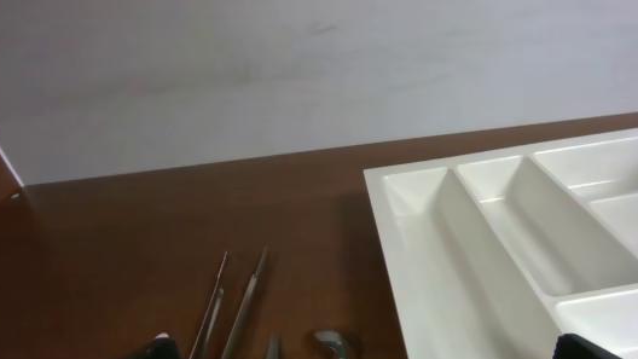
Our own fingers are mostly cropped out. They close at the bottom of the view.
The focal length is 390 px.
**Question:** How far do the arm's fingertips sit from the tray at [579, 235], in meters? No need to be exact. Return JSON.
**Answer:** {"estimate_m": 0.30}

